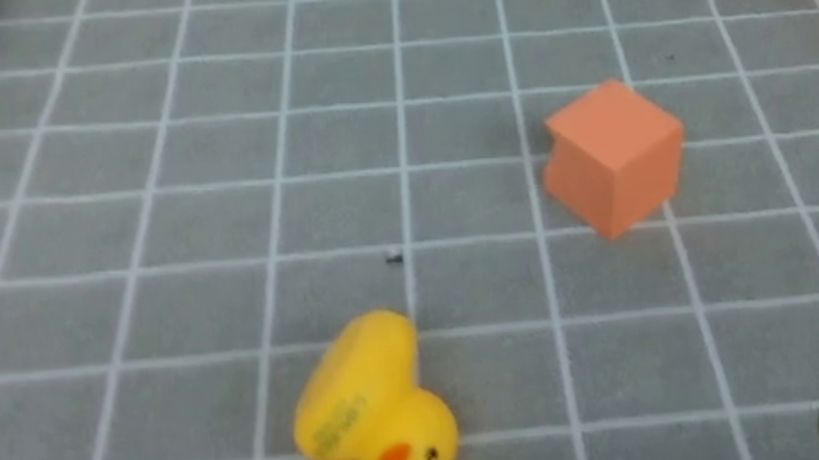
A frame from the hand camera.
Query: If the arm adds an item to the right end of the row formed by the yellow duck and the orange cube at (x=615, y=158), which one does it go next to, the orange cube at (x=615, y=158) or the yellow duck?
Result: the orange cube
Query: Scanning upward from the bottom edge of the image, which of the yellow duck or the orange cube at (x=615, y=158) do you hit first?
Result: the yellow duck
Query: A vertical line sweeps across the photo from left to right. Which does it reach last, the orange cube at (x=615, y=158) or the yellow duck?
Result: the orange cube
